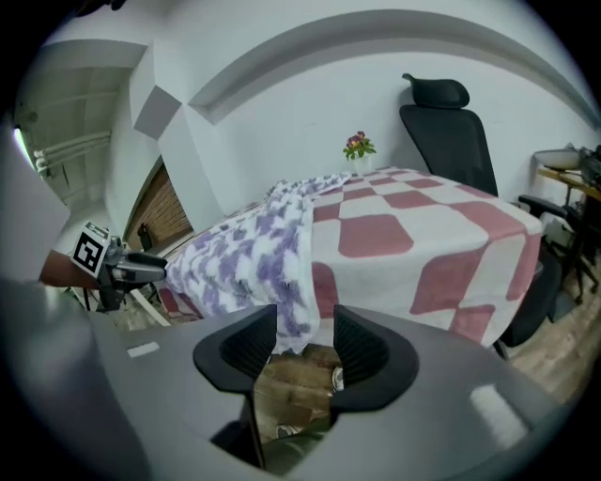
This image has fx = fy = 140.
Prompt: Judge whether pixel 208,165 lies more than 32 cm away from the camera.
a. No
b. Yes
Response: b.

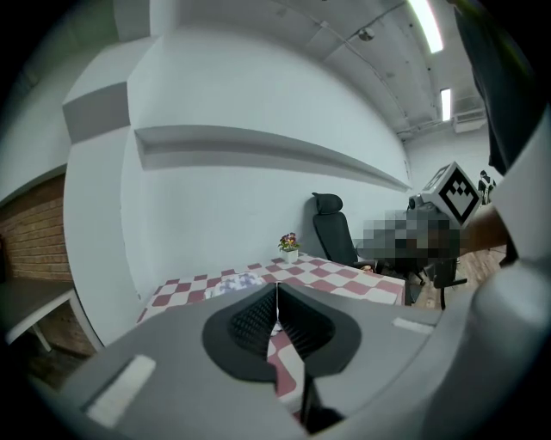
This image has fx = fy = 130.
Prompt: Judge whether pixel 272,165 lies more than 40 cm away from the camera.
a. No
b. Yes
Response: b.

